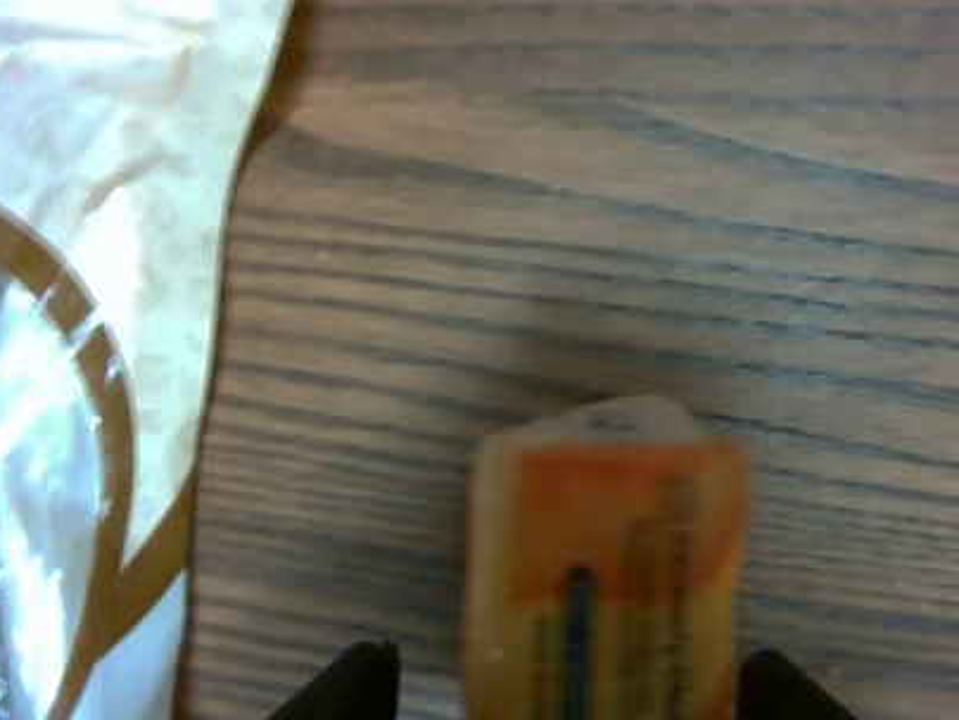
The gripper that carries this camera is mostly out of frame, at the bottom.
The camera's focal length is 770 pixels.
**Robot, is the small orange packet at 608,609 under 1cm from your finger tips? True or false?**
false

